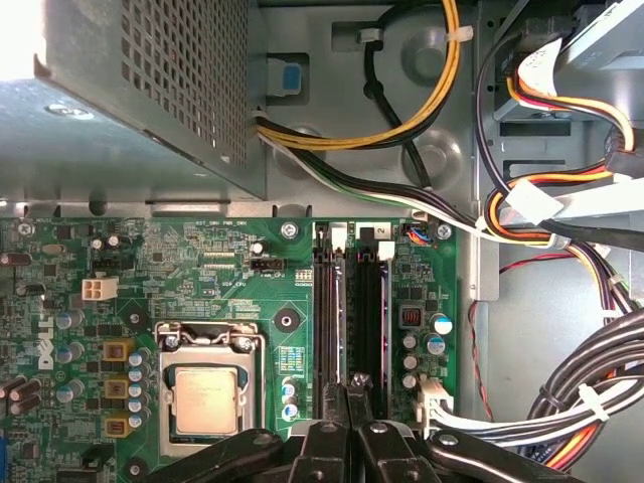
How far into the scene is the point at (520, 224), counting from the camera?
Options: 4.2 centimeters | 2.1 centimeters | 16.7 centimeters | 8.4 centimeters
16.7 centimeters
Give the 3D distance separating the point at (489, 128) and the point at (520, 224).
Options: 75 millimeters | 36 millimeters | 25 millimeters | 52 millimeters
52 millimeters
